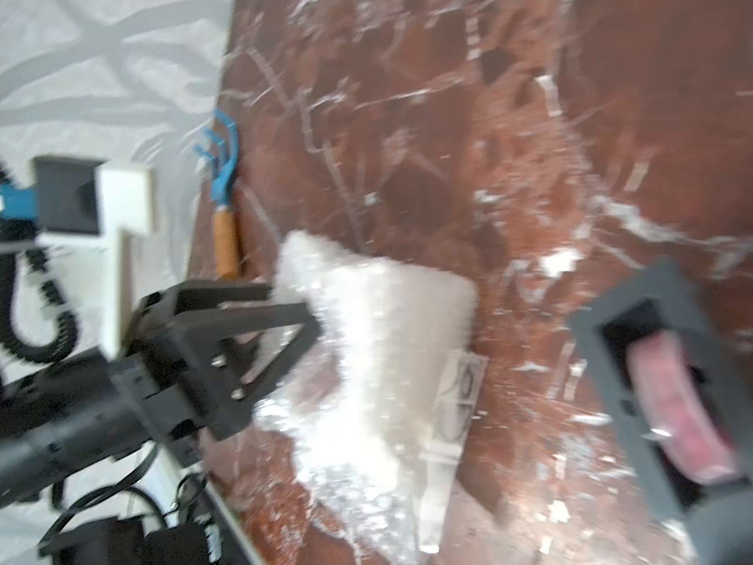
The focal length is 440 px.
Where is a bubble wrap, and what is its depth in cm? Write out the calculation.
Location: (351, 402)
Endpoints: (326, 505), (383, 259)
Span in pixels = sqrt((383 - 326)^2 + (505 - 259)^2) = 253 px
Real span: about 12.1 cm
Distance = focal length * real span / span in pixels = 440 * 12.1 / 253 = 21.0 cm
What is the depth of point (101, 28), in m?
0.532
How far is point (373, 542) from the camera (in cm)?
23.6
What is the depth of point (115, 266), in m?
0.209
